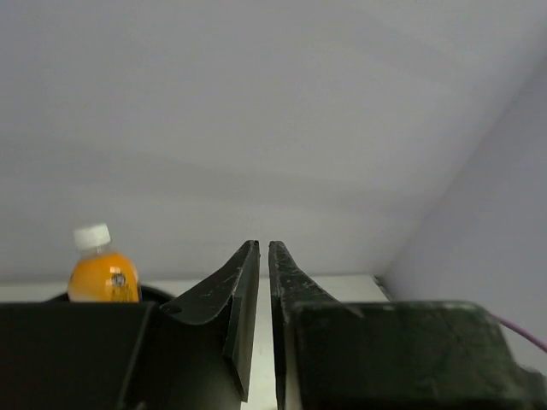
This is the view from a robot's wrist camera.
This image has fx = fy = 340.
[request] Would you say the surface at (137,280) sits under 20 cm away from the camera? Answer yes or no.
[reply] No
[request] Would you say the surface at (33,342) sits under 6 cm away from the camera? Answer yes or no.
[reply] Yes
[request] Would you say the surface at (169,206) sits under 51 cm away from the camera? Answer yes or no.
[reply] No
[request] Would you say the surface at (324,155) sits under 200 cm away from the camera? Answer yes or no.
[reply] Yes
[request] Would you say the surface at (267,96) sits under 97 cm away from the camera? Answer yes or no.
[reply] Yes
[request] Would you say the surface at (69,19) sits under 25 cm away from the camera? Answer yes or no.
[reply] No
